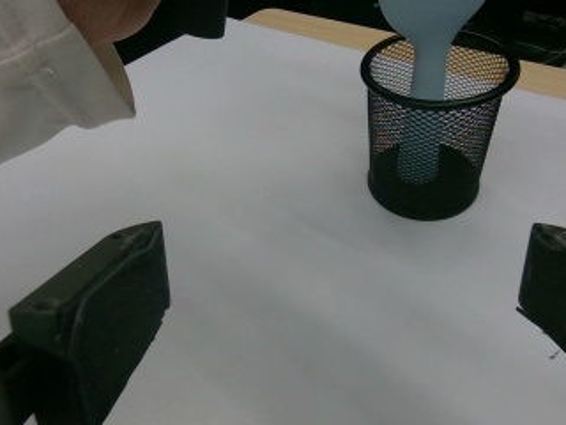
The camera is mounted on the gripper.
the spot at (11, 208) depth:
34 cm.
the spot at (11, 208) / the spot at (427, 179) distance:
34 cm.
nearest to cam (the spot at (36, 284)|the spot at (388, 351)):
The spot at (388, 351).
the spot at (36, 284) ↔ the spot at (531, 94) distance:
44 cm.
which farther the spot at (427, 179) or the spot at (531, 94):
The spot at (531, 94).
